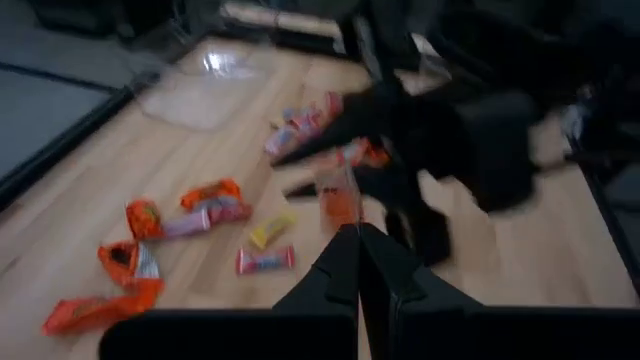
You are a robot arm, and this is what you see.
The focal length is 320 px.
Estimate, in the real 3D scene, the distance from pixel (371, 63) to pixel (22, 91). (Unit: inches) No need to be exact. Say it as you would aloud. Ninety-seven inches.
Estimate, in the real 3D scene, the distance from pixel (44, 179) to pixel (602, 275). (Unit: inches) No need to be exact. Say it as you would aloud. Twenty-seven inches.
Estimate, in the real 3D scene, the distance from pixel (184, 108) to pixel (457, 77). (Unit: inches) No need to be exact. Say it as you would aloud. Seventeen inches.
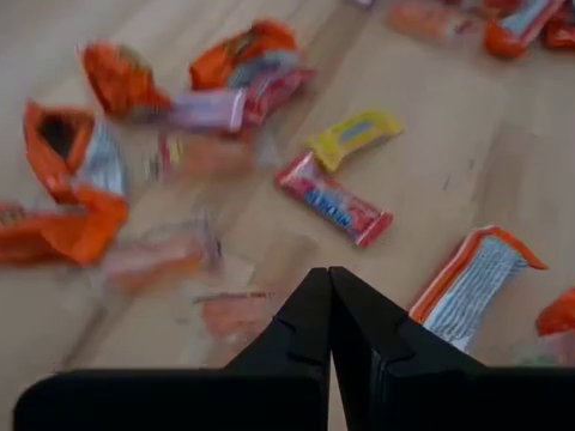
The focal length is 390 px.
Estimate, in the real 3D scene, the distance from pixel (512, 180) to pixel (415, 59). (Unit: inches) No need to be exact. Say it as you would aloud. Four inches.
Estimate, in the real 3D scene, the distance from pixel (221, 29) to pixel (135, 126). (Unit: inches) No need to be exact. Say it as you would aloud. Four inches.
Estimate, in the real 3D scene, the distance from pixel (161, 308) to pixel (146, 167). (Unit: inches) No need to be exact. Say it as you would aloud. Three inches.
